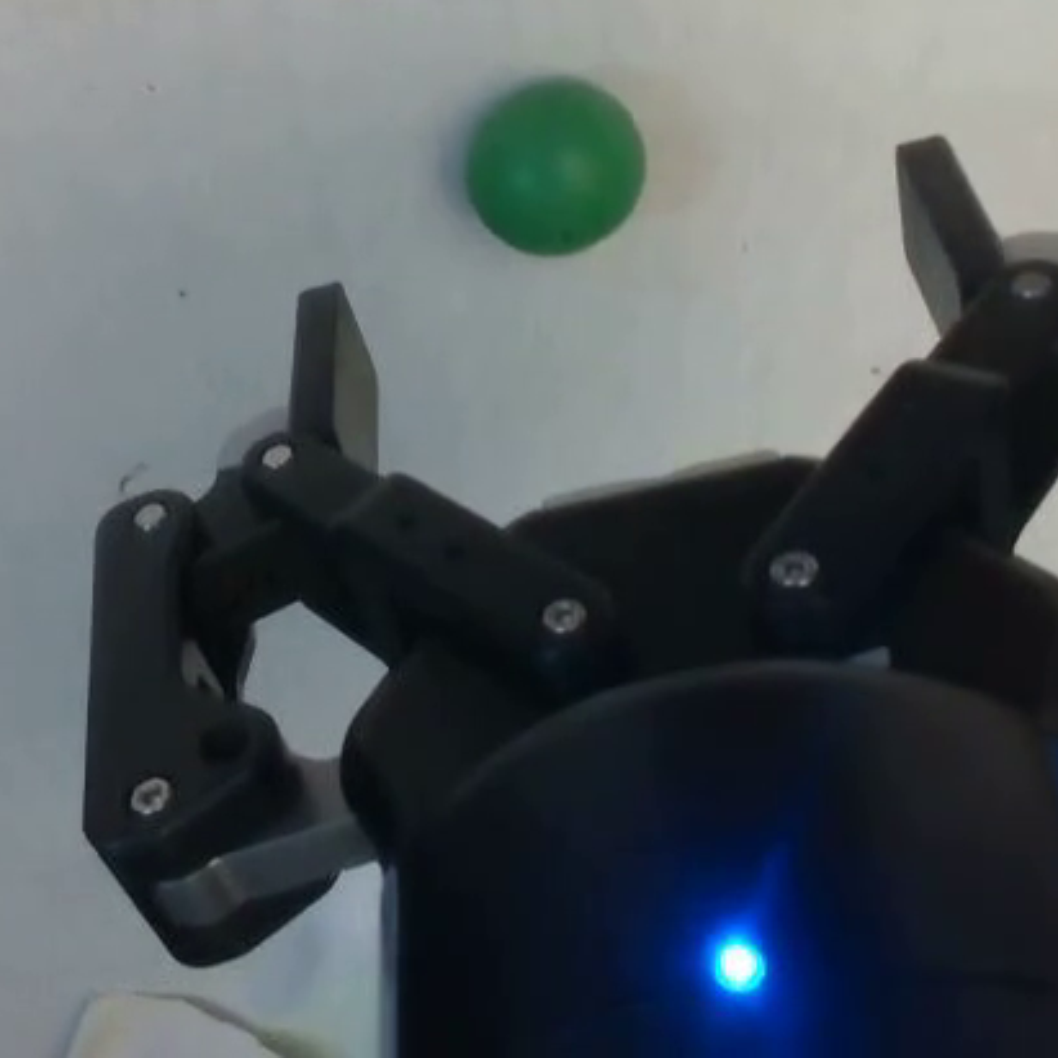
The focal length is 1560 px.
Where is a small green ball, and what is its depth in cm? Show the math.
Location: (557, 158)
Edges: (474, 207), (636, 126)
Span in pixels = sqrt((636 - 474)^2 + (207 - 126)^2) = 181 px
Physical span ≈ 4.3 cm
Distance = focal length * physical span / span in pixels = 1560 * 4.3 / 181 = 37.1 cm
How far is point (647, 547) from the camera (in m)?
0.153
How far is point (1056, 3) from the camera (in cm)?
38.1
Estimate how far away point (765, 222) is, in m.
0.421
